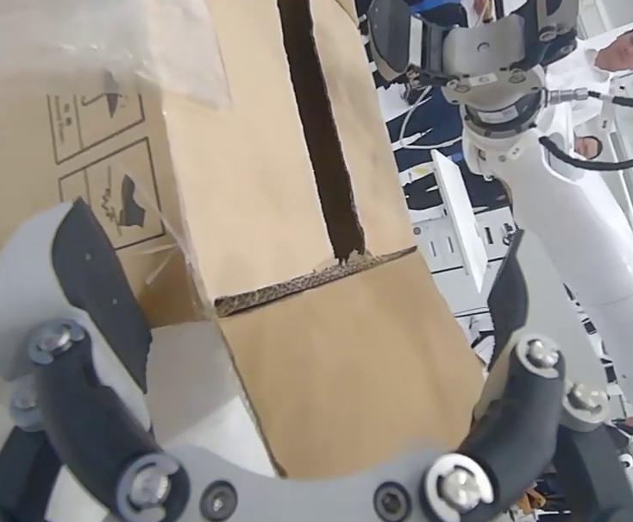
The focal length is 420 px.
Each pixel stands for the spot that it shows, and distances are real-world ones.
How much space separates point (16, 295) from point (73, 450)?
34 millimetres

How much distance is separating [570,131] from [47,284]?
1.422 feet

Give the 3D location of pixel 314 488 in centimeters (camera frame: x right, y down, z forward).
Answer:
(0.0, 3.4, 6.5)

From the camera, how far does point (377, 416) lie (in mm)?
191

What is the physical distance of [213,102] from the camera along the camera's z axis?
148mm

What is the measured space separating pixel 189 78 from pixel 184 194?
0.044m

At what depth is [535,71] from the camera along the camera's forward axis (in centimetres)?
27.3

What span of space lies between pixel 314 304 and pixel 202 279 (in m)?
0.065

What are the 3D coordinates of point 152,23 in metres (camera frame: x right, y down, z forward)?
(-0.055, -0.078, 0.125)

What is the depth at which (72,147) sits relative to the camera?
0.145m

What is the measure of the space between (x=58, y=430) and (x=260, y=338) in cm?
7.6

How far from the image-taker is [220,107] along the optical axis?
0.498ft

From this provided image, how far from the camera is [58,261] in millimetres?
85

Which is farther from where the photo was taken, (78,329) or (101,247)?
(101,247)

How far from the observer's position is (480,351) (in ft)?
6.605

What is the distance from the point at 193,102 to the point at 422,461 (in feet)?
0.415

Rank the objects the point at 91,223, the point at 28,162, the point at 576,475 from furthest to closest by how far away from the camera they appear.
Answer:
1. the point at 28,162
2. the point at 91,223
3. the point at 576,475

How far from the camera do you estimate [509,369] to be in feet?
0.267

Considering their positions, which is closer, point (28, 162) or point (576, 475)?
point (576, 475)

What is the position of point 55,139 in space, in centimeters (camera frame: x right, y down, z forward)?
(-10.1, -4.7, 14.9)

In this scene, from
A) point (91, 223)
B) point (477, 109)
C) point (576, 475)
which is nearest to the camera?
point (576, 475)

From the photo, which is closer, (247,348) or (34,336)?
(34,336)

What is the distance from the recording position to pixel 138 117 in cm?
13.0
